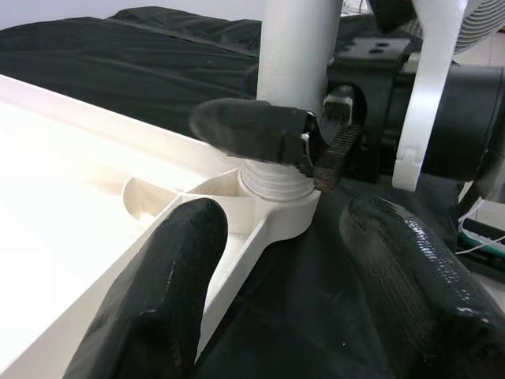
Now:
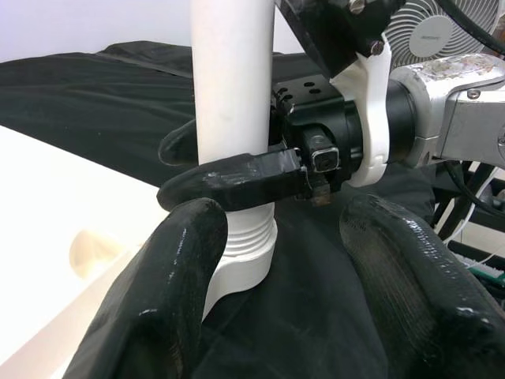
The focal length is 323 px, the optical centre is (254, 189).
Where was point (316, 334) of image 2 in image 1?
[347, 300]
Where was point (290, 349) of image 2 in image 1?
[321, 314]
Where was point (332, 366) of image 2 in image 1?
[364, 331]
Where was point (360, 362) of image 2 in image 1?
hidden
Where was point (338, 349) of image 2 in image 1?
[369, 314]
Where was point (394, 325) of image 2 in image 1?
on the gripper
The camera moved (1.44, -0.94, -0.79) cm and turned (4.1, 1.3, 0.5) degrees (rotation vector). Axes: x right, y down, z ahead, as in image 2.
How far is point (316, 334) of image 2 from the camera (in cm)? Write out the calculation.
Match in image 1: (347, 300)
Lens distortion: small
Without the rotation = (347, 300) rotated by (-4.1, -1.3, -0.5) degrees = (343, 325)
Disparity in x = 343 - 316 = 27 px
Pixels from centre = 343 - 254 = 89 px
Depth = (focal length · move right - pixels from centre · move ahead) / disparity = (323 · 1.44 - 89 · (-0.79)) / 27 = (465.12 - (-70.31)) / 27 = 535.43 / 27 = 19.8 cm
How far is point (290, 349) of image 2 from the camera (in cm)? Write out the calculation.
Match in image 1: (321, 314)
Lens distortion: small
Without the rotation = (321, 314) rotated by (-4.1, -1.3, -0.5) degrees = (317, 340)
Disparity in x = 317 - 290 = 27 px
Pixels from centre = 317 - 254 = 63 px
Depth = (focal length · move right - pixels from centre · move ahead) / disparity = (323 · 1.44 - 63 · (-0.79)) / 27 = (465.12 - (-49.77)) / 27 = 514.89 / 27 = 19.1 cm
